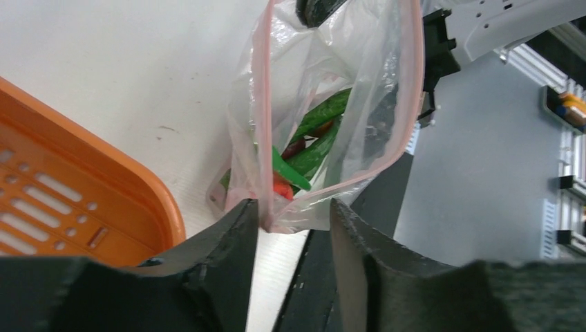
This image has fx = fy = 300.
<question>Which of the point at [63, 16] or the pink zipper at [265, 104] is the shorter distance from the camera? Reply in plain English.</question>
<answer>The pink zipper at [265, 104] is nearer the lens.</answer>
<question>Compute the depth of the point at [142, 113] in camera coordinates. In centimeters, please. Reply in plain English.</question>
<answer>39 centimeters from the camera.</answer>
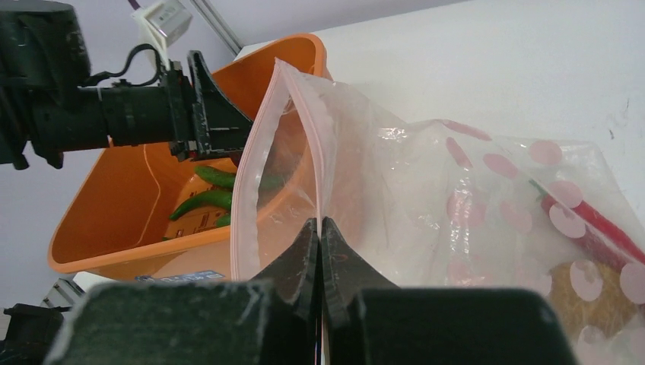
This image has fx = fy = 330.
<question>Which of the point at [468, 245] or the point at [627, 303] is the shorter distance from the camera? Reply in plain English.</question>
<answer>The point at [627, 303] is nearer the lens.</answer>
<question>Compute the depth of the zip-top bag at [455, 198] in camera coordinates. In centimeters, please. Reply in plain English.</question>
<answer>35 centimeters from the camera.</answer>
